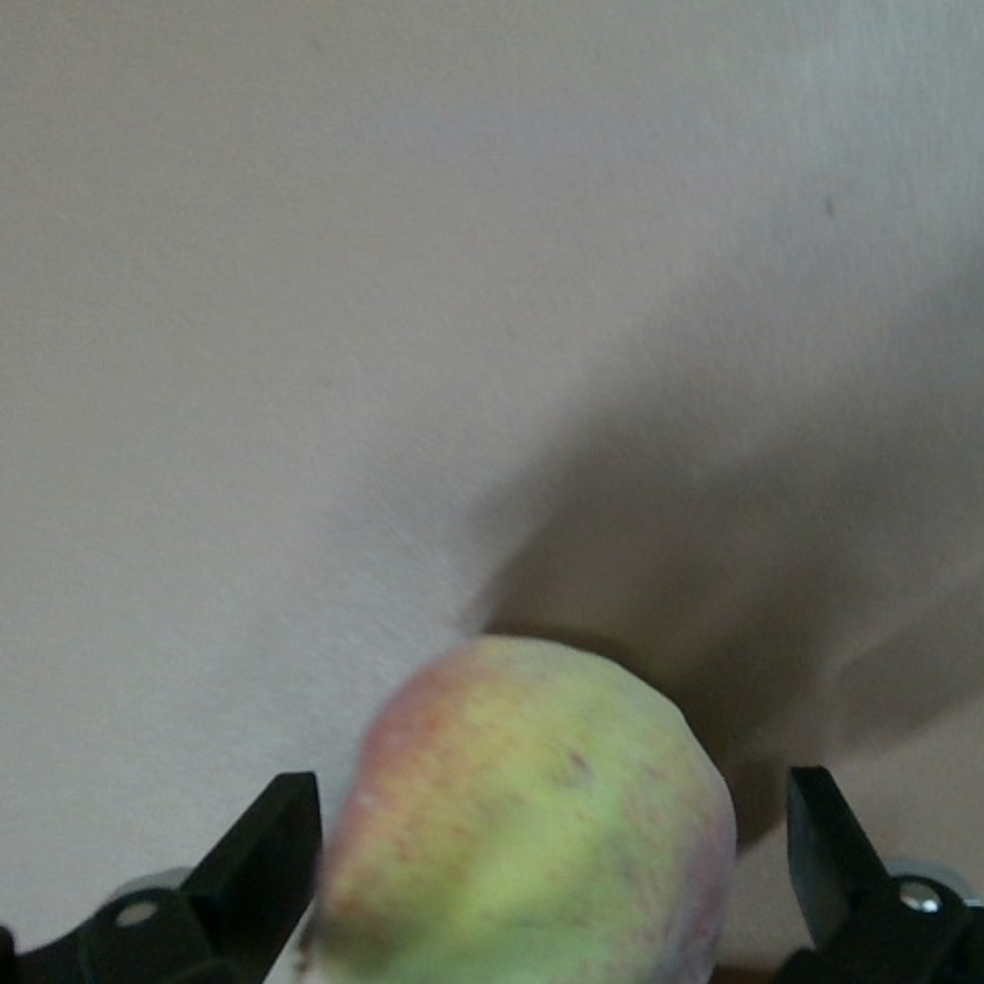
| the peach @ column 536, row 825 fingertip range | 1.6 inches. |
